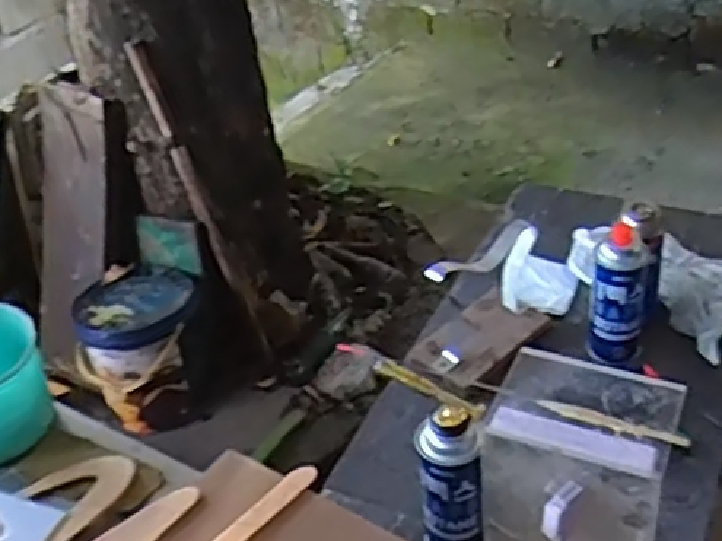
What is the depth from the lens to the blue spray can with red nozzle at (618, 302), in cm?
112.0
